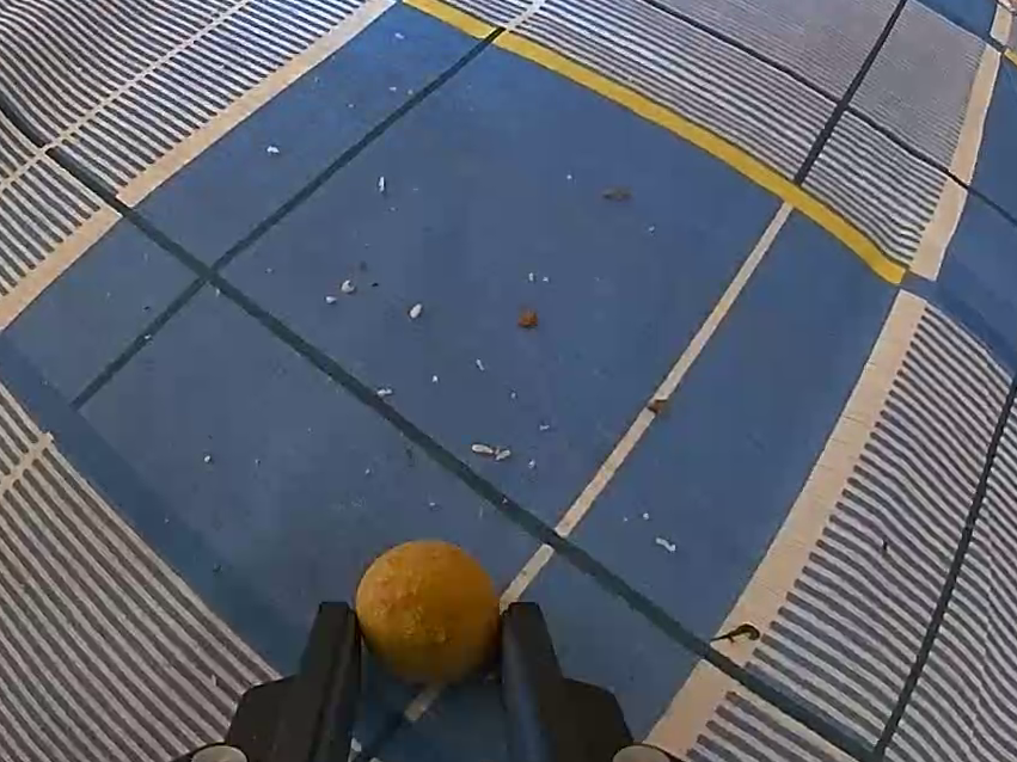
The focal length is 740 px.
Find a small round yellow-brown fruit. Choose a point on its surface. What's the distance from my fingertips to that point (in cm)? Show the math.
Where the fingertips would meet: at (433, 629), depth ≈ 12.9 cm
Small round yellow-brown fruit: at (426, 610), depth ≈ 11.2 cm
Ahead = object depth - fingertip depth = 11.2 - 12.9 = -1.7 cm
Right of the fingertips ≈ -0.1 cm
Down from the fingertips ≈ -0.8 cm
Straight-line distance = √(ahead² + right² + down²) = √((-1.7)² + (-0.1)² + (-0.8)²) = 1.9 cm
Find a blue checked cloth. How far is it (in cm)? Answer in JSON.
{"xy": [563, 192], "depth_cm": 16.6}
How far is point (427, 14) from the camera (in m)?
0.20
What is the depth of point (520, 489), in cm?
13.9
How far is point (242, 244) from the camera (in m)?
0.16
